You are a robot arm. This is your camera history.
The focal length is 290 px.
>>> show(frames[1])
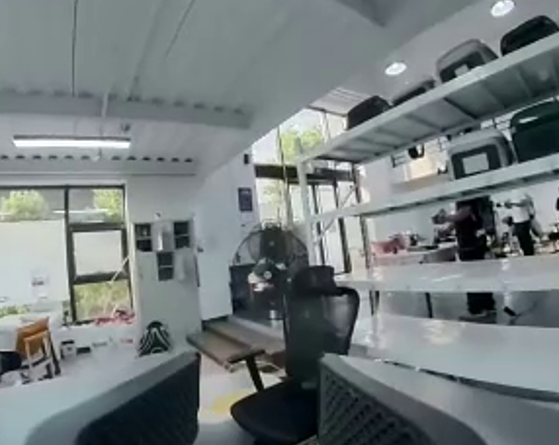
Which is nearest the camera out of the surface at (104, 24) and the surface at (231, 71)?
the surface at (104, 24)
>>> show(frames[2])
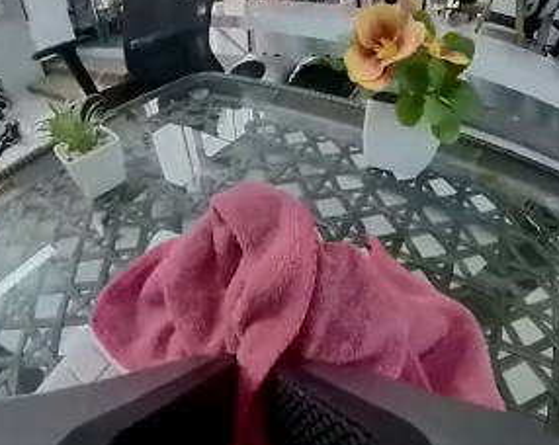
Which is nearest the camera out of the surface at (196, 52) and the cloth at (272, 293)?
the cloth at (272, 293)
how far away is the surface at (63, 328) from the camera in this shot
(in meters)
0.16 m
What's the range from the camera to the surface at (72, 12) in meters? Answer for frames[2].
2.59 m
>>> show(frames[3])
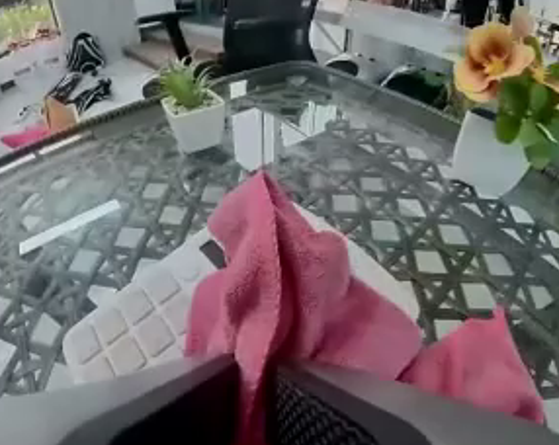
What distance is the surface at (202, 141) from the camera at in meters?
0.28 m
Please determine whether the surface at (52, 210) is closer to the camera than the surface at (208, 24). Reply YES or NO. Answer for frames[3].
YES
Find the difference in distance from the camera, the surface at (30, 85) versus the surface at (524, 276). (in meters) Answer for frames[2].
2.36 m
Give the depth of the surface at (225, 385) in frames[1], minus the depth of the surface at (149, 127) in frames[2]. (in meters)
1.98 m
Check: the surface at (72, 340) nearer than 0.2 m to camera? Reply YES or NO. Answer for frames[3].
YES
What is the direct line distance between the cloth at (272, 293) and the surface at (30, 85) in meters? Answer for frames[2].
4.13 m
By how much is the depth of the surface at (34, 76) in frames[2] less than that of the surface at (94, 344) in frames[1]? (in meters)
0.92 m
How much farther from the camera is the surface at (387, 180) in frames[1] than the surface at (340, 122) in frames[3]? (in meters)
7.49 m
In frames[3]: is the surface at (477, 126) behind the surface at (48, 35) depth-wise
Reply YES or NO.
NO
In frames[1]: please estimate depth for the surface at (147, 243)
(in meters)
4.06 m
